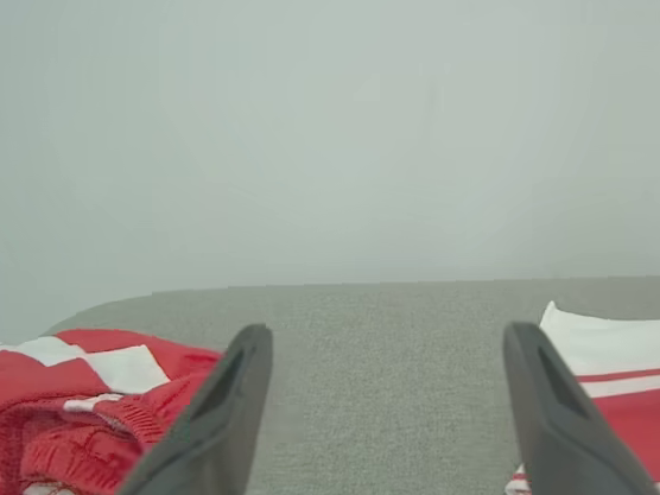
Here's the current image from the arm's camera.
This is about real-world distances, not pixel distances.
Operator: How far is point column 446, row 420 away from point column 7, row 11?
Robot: around 24 inches
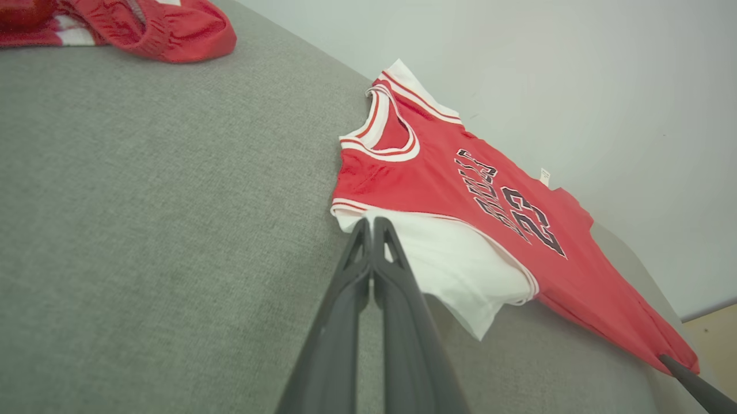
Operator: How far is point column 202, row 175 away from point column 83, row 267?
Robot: around 3 inches
